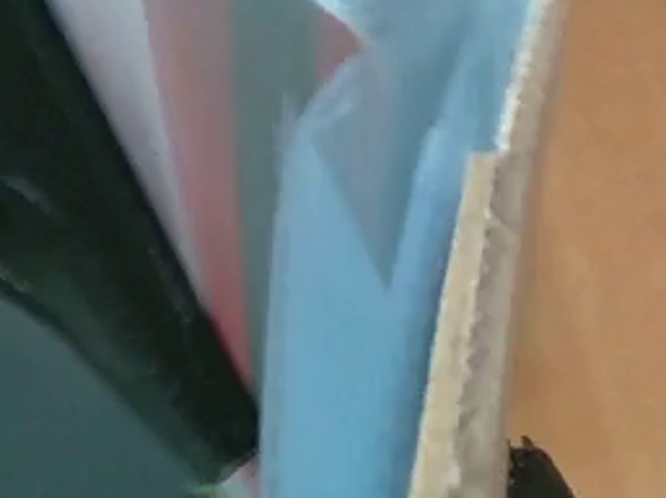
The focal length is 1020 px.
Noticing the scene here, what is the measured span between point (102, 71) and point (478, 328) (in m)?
0.060

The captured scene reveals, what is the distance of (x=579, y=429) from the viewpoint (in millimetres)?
409

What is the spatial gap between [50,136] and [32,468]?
0.518m

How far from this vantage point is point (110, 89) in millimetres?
115

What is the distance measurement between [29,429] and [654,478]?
373 millimetres

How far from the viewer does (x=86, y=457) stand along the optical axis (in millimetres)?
574

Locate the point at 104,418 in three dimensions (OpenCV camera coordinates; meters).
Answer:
(-0.121, 0.090, 0.581)

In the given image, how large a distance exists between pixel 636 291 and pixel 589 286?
0.022 meters

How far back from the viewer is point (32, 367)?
0.642 m

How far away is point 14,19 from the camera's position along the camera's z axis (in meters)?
0.112

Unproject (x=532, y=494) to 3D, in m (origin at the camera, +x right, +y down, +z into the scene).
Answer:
(0.016, 0.019, 0.081)

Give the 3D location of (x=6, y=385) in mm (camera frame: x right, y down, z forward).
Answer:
(-194, 80, 649)

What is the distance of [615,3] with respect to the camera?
503 millimetres

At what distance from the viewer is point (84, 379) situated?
0.608m

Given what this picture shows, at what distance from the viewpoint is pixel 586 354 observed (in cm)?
42.3

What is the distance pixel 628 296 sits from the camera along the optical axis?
1.387 ft
